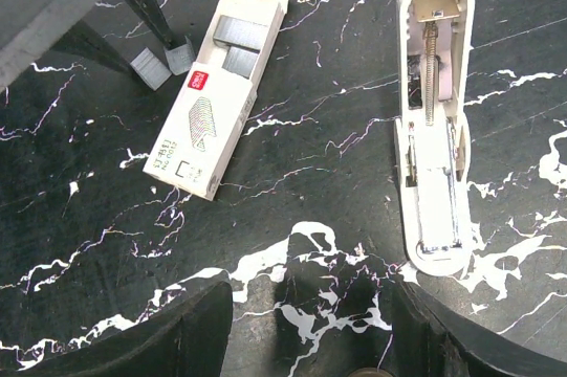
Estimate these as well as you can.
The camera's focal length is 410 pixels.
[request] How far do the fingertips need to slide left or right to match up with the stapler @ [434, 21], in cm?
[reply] Right by 4.0 cm.
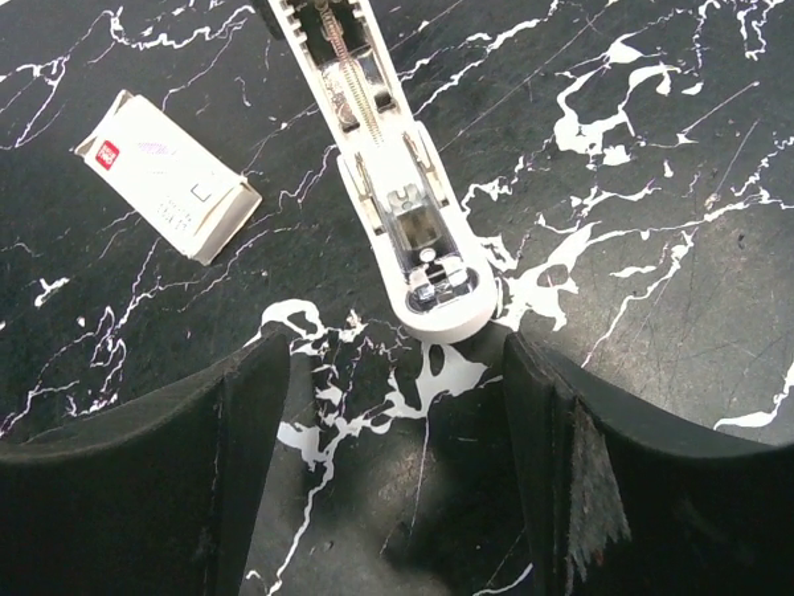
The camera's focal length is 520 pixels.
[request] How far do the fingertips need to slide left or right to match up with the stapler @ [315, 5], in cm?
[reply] Left by 1.8 cm.
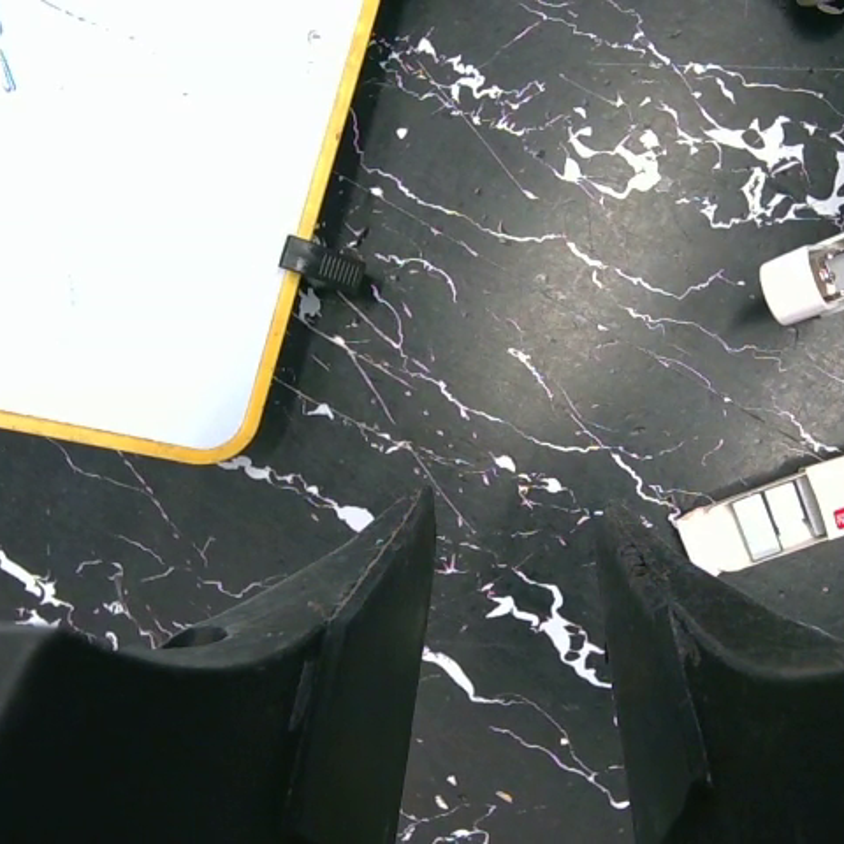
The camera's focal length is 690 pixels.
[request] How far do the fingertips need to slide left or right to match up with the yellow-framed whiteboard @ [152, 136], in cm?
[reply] Left by 12.8 cm.
